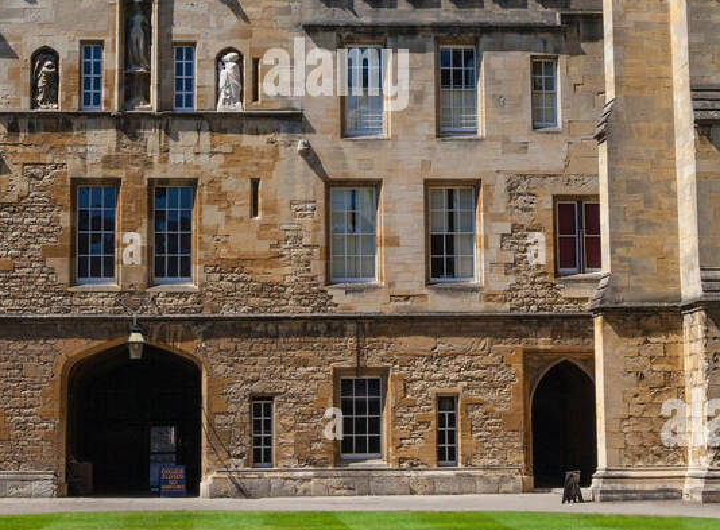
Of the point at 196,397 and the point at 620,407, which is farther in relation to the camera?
the point at 196,397

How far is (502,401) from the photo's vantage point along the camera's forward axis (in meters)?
35.3

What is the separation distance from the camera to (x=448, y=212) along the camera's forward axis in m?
36.1

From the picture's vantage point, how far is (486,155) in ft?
118

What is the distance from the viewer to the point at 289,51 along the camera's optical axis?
3611 cm

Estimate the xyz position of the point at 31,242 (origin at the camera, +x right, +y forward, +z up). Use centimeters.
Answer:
(-688, 3513, 48)

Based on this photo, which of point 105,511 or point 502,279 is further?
point 502,279

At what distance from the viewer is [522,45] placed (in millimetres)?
36235

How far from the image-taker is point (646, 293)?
32845 millimetres

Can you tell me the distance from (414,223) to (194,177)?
4.77m

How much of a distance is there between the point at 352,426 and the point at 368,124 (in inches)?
253

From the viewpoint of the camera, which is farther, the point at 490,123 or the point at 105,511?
the point at 490,123

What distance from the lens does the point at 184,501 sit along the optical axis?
3334 cm

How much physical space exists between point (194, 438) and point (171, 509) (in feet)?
29.5

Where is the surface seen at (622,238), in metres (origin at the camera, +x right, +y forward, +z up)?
(5.12, 32.94, 0.54)

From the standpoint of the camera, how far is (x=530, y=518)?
2654 cm

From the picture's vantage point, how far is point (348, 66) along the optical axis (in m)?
36.2

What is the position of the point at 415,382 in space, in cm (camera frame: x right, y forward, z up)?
(116, 3534, -243)

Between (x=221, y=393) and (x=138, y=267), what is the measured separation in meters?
3.15

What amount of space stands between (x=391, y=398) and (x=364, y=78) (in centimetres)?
688

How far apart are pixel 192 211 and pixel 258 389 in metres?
4.03
